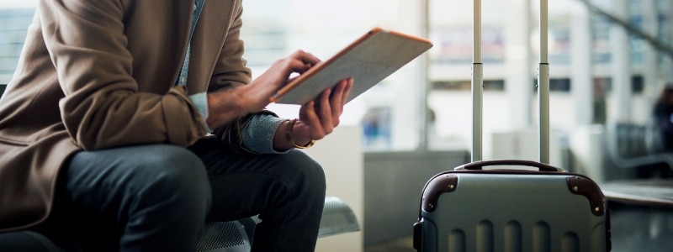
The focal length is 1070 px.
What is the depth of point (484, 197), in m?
1.812
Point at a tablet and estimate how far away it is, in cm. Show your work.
Position in the image: (356, 65)
Edge pixels: (270, 99), (425, 39)
Size in pixels = √((425 - 270)² + (99 - 39)²) = 166 px
Physical size ≈ 24.5 cm
Depth = focal length × physical size / size in pixels = 1070 × 24.5 / 166 = 157.9 cm
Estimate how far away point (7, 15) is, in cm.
256.0
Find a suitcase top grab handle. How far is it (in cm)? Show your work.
Position in the image: (509, 163)
Edge pixels: (453, 169), (566, 171)
Size in pixels = √((566 - 453)² + (171 - 169)²) = 113 px
Physical size ≈ 20.1 cm
Depth = focal length × physical size / size in pixels = 1070 × 20.1 / 113 = 190.3 cm
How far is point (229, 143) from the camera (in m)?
1.764
